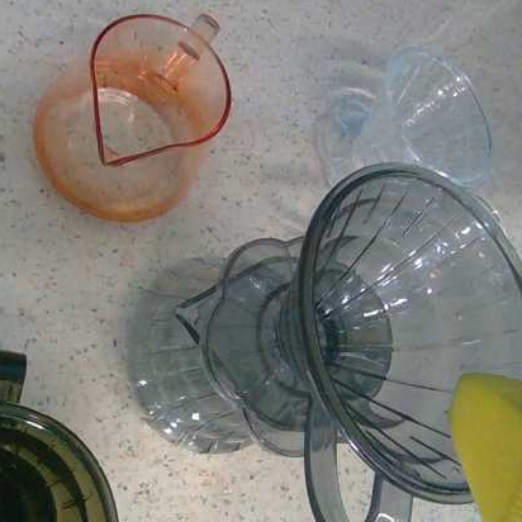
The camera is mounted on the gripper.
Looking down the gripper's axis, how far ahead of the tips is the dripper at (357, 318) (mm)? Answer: Around 99 mm
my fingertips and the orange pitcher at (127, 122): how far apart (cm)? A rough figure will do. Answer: Around 26 cm
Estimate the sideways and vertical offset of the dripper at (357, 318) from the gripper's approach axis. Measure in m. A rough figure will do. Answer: 0.06 m right and 0.06 m down
